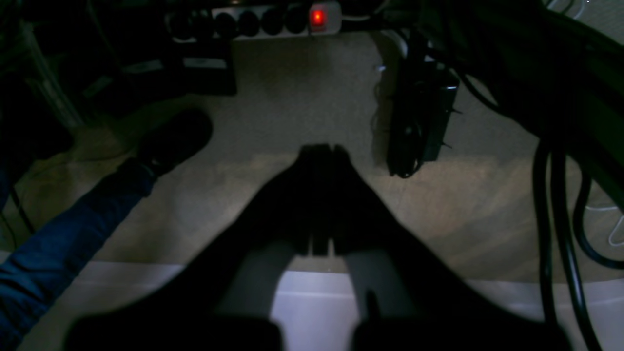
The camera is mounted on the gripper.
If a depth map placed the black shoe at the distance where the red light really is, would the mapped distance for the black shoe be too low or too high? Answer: Too low
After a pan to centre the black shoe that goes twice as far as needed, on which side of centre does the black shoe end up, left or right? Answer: Right
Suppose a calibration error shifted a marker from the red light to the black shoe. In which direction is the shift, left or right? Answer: Left
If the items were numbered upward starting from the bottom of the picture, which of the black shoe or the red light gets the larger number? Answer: The red light
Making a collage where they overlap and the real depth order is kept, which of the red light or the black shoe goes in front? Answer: The red light
